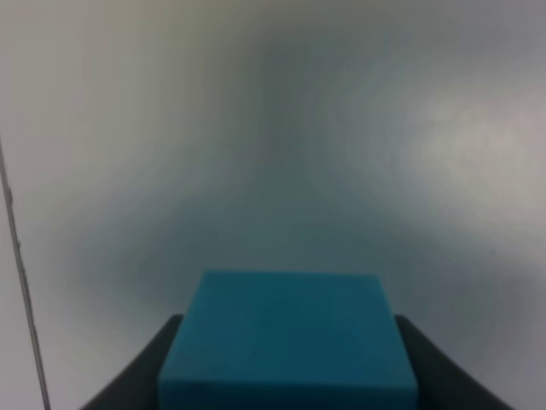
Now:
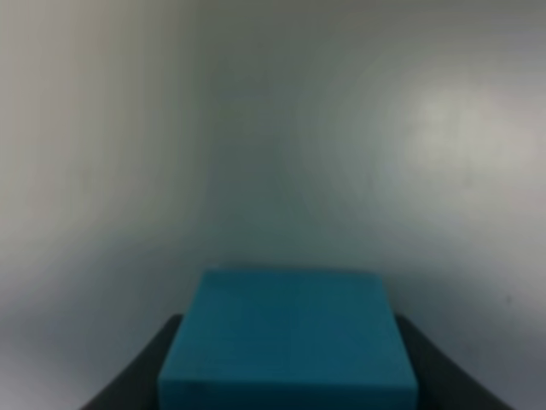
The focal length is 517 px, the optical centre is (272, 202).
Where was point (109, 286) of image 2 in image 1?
[196, 233]
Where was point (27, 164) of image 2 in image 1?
[144, 139]
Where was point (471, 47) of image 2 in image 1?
[471, 62]
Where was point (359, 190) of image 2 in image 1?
[387, 164]
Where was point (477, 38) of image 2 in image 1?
[475, 55]
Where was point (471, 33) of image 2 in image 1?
[471, 52]
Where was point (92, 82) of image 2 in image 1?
[197, 81]
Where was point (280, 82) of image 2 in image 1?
[333, 84]
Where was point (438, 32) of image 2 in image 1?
[448, 51]
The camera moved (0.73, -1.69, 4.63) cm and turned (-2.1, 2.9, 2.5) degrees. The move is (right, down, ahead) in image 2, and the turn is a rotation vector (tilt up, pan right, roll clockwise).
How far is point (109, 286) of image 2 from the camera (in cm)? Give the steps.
Same point in image 1: (196, 233)
Lens distortion: small
With the camera's turn undone = (196, 233) rotated by (2.1, -2.9, -2.5) degrees = (170, 218)
Disparity in y = 218 - 286 = -68 px
Pixels from centre = 218 - 202 = 16 px
Depth = (focal length · move down - pixels from centre · move ahead) / disparity = (517 · (-1.69) - 16 · 4.63) / (-68) = (-873.73 - 74.08) / (-68) = -947.81 / (-68) = 13.9 cm
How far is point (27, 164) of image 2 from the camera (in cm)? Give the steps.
Same point in image 1: (144, 139)
Lens distortion: small
With the camera's turn undone = (144, 139) rotated by (2.1, -2.9, -2.5) degrees = (112, 125)
Disparity in x = 112 - 27 = 85 px
Pixels from centre = 112 - 272 = -160 px
Depth = (focal length · move right - pixels from centre · move ahead) / disparity = (517 · 0.73 - (-160) · 4.63) / 85 = (377.41 - (-740.8)) / 85 = 1118.21 / 85 = 13.2 cm
